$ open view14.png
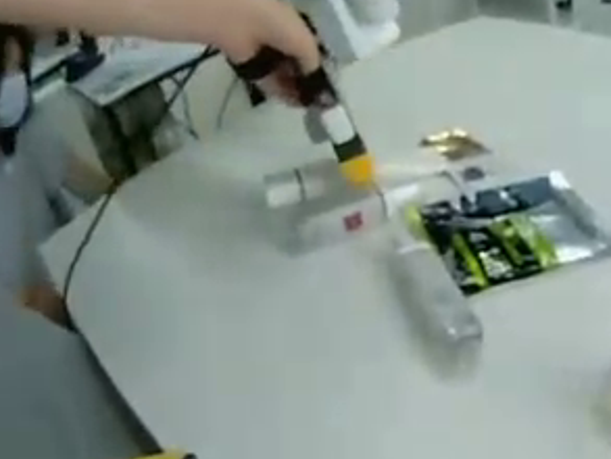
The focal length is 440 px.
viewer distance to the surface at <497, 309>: 28.0 cm
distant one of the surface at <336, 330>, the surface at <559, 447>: The surface at <336, 330>
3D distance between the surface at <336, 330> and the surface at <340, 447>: 8.9 cm
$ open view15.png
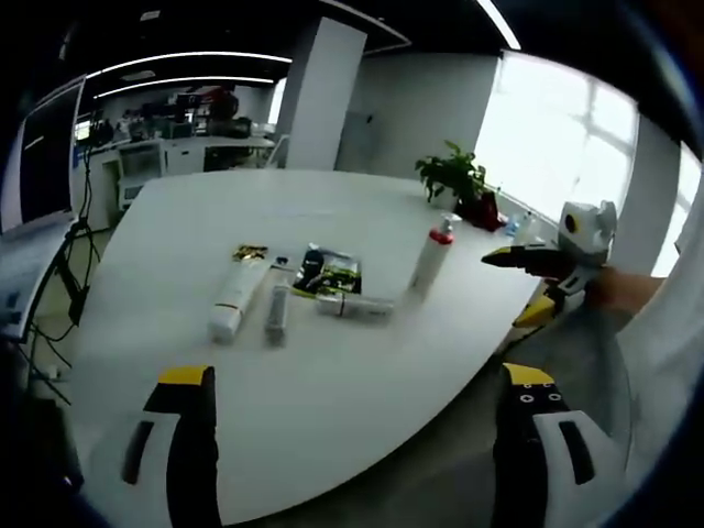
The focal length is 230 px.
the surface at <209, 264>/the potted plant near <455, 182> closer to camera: The surface at <209, 264>
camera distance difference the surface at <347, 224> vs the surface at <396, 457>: 45.6 cm
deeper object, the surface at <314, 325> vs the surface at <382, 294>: The surface at <382, 294>
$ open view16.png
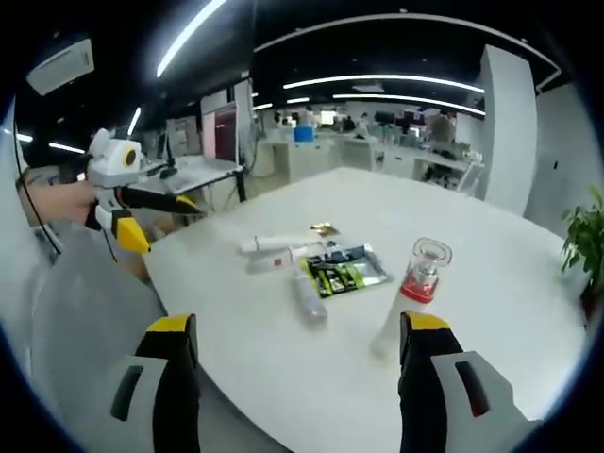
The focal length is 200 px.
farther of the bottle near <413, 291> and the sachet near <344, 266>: The sachet
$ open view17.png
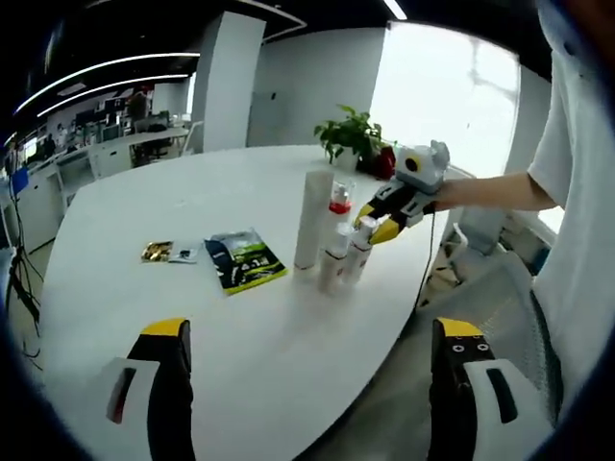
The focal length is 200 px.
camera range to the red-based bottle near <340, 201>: 31.2 cm
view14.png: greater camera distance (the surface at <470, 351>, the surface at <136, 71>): The surface at <136, 71>
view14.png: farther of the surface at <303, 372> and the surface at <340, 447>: The surface at <303, 372>
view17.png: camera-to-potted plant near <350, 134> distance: 92.7 cm
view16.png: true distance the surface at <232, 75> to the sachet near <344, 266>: 60.5 cm
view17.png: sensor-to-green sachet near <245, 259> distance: 35.6 cm
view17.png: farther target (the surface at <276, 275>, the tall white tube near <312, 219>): The surface at <276, 275>
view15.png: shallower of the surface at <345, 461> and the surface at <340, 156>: The surface at <345, 461>
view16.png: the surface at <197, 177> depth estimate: 62.5 cm
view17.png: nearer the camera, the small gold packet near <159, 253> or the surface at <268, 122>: The small gold packet near <159, 253>
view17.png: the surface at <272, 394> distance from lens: 17.5 cm
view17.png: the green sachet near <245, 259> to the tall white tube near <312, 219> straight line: 16.2 cm
